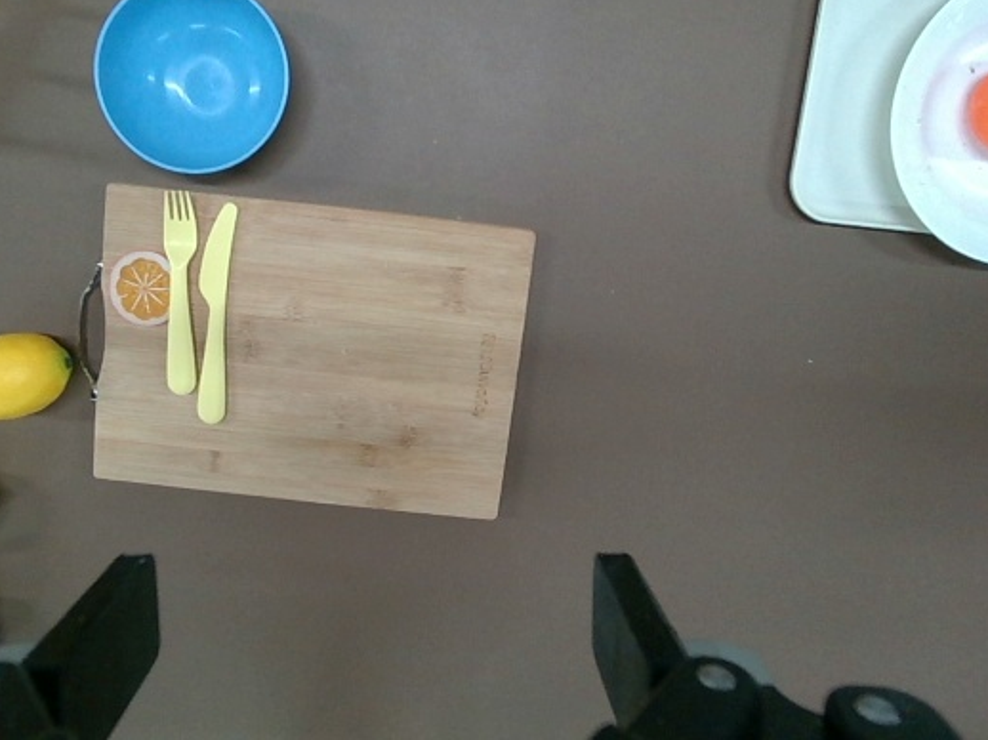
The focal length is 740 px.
| fingertip offset to the wooden cutting board seen at (376, 321) | Left 1.1 inches, up 0.1 inches, forward 16.2 inches |
| the yellow knife seen at (216, 262) L/R of the fingertips | Left |
| lens-to-yellow knife seen at (216, 262) distance | 22.2 inches |
| gripper line to the yellow knife seen at (216, 262), vertical (wrist cam) | Up 1.9 inches |
